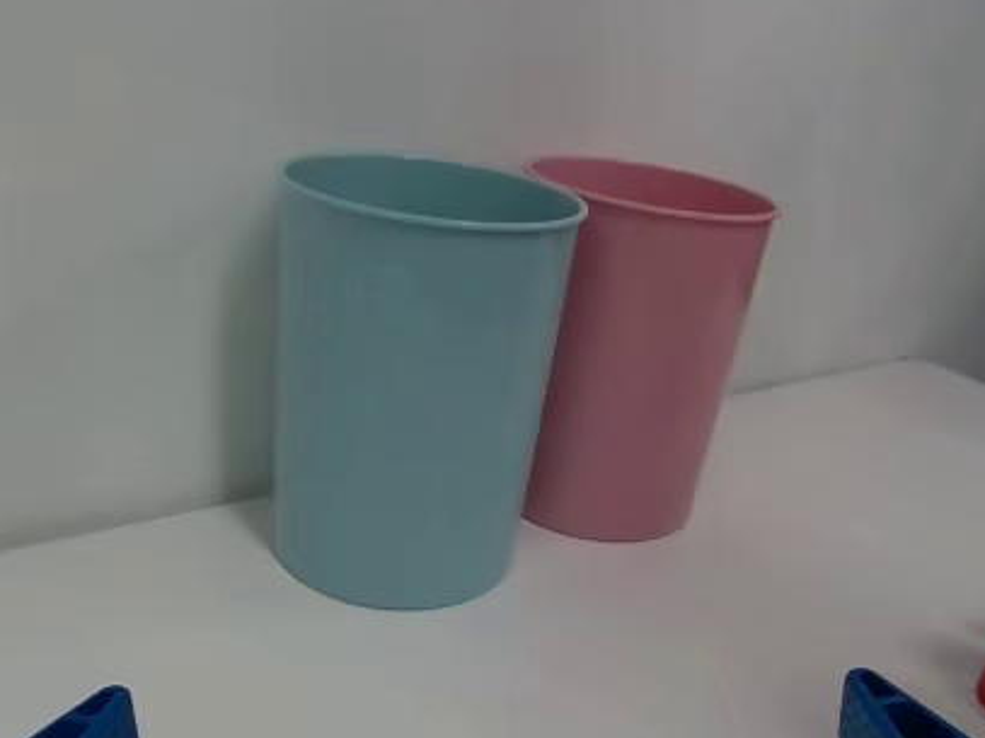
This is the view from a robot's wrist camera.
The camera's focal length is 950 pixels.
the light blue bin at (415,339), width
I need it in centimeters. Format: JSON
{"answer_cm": 14.3}
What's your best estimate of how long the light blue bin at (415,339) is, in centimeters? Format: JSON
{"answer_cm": 26.5}
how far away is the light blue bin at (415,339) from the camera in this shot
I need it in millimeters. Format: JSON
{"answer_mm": 457}
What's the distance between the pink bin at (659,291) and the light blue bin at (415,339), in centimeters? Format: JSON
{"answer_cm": 16.9}
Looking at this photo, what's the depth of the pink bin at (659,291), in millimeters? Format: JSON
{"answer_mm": 552}
